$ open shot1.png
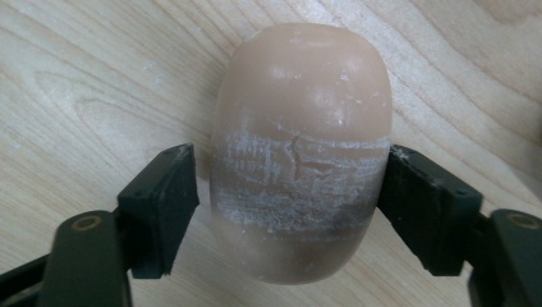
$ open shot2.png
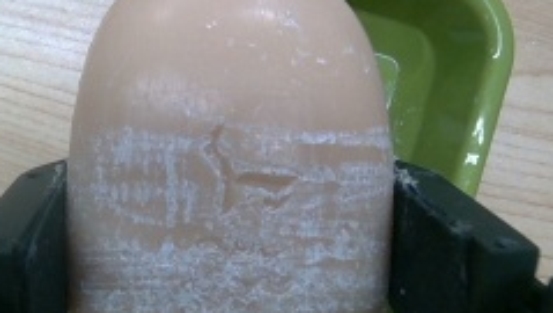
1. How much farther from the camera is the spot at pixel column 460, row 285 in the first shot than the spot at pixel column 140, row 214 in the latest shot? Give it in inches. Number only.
2.5
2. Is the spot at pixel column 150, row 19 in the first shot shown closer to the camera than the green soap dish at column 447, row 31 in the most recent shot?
Yes.
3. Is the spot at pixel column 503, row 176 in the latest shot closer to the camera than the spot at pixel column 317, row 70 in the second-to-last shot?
No.
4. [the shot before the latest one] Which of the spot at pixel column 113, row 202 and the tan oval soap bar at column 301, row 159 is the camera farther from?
spot at pixel column 113, row 202
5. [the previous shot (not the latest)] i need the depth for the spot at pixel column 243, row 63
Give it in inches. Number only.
2.8
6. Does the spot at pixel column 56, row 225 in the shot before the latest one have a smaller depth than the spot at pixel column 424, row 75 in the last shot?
Yes.
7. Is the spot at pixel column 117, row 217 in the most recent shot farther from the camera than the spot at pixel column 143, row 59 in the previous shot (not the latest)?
No.
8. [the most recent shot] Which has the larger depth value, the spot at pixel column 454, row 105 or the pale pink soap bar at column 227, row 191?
spot at pixel column 454, row 105
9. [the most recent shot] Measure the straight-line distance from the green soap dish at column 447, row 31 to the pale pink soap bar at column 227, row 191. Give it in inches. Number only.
3.8
